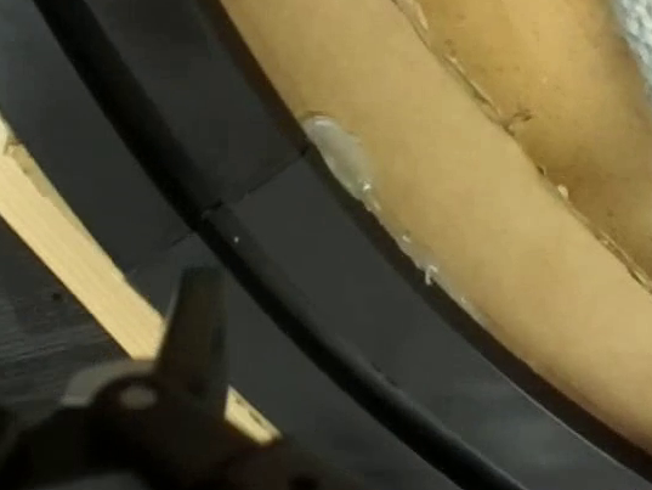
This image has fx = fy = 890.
the surface at (61, 326)/the surface at (375, 427) farther from lens: the surface at (61, 326)
the surface at (336, 40) camera depth: 25.1 centimetres
viewer distance to the surface at (633, 182): 28.5 centimetres
the surface at (140, 82) depth value: 23.3 centimetres
extra depth of the surface at (645, 161) over the surface at (275, 198): 3.9 centimetres
line length the surface at (645, 161) to the surface at (375, 427): 12.1 centimetres
